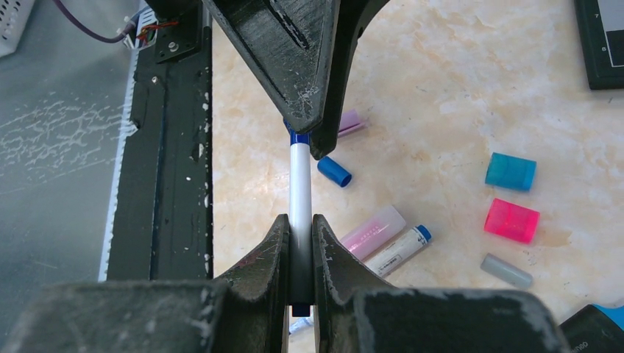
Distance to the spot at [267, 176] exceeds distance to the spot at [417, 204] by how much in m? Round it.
0.06 meters
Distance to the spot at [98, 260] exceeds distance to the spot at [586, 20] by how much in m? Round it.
0.07 meters
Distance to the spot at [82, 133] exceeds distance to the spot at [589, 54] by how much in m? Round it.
0.18 meters
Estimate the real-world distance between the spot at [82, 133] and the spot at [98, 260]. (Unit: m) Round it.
0.20 meters
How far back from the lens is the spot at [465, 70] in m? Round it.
0.30 meters
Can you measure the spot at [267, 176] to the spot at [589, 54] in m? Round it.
0.29 meters
